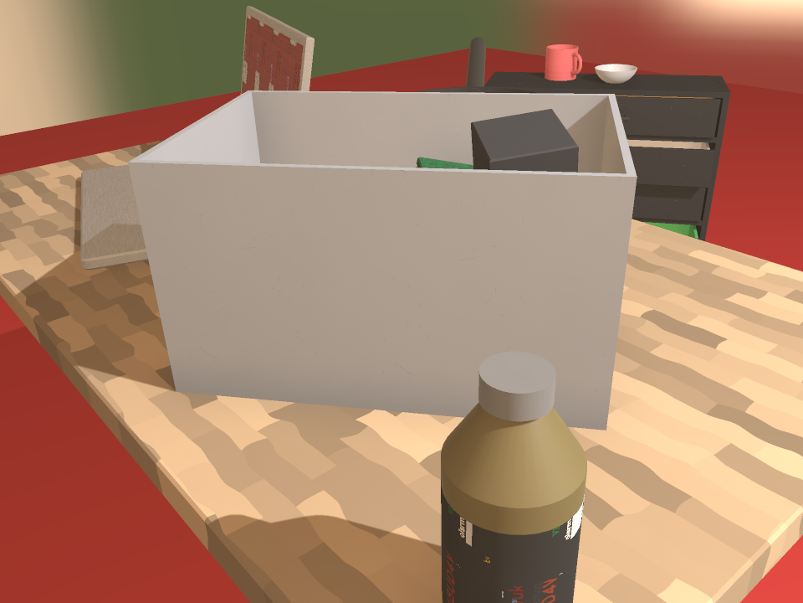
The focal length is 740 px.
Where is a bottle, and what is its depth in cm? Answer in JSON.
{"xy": [512, 491], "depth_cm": 28.5}
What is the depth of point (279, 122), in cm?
62.9
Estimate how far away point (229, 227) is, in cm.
46.1
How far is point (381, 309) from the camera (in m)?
0.47
